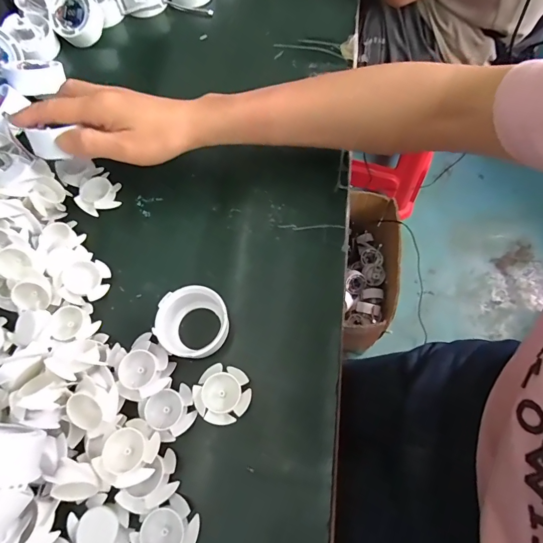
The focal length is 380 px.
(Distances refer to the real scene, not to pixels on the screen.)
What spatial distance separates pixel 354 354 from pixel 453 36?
0.75 m

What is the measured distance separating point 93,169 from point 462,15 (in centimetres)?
68.5

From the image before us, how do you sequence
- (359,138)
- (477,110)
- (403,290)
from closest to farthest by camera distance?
(477,110)
(359,138)
(403,290)

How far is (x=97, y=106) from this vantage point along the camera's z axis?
29.3 centimetres

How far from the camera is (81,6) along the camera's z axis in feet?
1.39

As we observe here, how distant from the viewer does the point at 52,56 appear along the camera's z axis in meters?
0.43

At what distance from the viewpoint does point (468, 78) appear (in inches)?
11.16

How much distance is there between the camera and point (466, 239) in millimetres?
1159

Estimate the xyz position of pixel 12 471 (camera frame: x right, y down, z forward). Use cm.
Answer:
(-15.0, 11.6, 21.9)

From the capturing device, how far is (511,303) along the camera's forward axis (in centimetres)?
106.4

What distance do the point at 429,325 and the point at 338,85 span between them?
897 mm

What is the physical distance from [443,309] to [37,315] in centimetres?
103.4

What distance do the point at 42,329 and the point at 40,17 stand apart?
375 mm

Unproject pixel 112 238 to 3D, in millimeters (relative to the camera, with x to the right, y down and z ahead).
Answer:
(-144, -30, 342)

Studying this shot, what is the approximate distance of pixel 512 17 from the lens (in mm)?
647

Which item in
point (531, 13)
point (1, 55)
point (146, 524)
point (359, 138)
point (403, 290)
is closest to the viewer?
point (146, 524)

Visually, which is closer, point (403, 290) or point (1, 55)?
point (1, 55)

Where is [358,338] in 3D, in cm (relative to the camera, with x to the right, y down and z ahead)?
(19.9, 15.1, 85.9)

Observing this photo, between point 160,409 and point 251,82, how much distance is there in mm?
358

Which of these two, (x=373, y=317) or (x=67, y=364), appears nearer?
(x=67, y=364)

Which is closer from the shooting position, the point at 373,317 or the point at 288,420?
the point at 288,420

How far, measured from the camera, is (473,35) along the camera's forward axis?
2.236 ft

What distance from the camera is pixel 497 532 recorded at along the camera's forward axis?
10.97 inches
